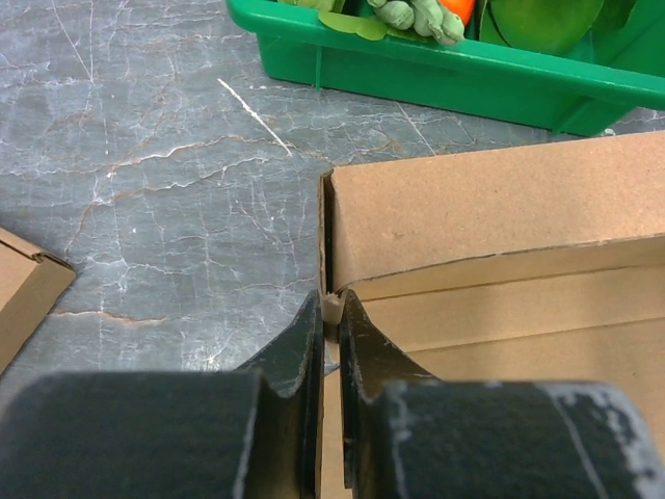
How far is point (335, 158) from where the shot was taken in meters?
0.243

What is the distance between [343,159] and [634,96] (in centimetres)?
15.4

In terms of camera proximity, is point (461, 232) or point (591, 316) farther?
point (591, 316)

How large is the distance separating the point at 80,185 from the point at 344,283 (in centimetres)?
18.1

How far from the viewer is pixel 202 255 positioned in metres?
0.219

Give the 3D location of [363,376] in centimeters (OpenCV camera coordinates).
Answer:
(0.4, 2.3, 7.4)

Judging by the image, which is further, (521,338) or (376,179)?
(521,338)

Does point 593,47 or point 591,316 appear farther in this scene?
point 593,47

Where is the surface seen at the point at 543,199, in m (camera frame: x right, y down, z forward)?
(0.066, -0.016, 0.130)

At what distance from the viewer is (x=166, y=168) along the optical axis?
0.231m

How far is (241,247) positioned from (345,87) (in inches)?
4.61

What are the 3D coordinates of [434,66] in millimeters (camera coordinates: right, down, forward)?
(51, -98, 215)

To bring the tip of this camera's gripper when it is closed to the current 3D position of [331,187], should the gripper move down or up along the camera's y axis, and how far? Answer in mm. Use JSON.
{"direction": "up", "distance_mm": 40}

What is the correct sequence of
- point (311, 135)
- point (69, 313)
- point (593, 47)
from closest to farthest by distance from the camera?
point (69, 313), point (311, 135), point (593, 47)

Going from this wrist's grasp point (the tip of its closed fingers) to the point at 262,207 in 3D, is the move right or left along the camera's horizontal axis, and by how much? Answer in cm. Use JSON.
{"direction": "left", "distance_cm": 4.1}

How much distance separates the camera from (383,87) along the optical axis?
0.243 metres

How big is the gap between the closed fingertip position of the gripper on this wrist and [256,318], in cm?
7.6

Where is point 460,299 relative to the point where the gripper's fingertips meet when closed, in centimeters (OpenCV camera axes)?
(6.6, 0.6, 6.4)

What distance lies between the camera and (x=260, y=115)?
0.247m

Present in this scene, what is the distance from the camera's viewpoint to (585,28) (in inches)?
10.14

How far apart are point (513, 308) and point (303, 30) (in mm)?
174

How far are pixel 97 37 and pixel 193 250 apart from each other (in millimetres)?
155

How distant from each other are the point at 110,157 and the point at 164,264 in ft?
0.238

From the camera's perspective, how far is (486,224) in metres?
0.126

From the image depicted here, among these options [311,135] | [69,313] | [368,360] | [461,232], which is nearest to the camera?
[368,360]

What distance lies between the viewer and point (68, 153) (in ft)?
0.750

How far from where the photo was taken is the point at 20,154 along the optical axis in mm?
226
